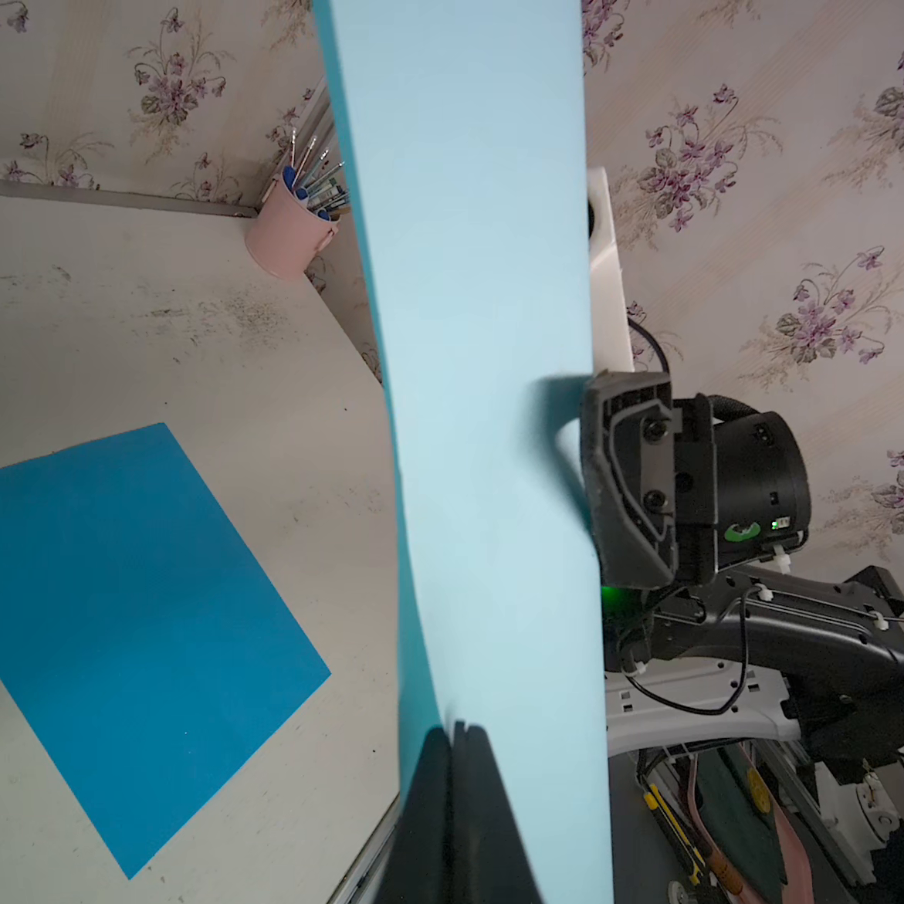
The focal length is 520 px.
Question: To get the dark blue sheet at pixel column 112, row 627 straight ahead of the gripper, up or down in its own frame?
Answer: Down

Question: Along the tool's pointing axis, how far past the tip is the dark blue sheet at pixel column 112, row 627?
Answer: 25 centimetres

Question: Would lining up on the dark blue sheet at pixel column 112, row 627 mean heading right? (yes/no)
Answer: No

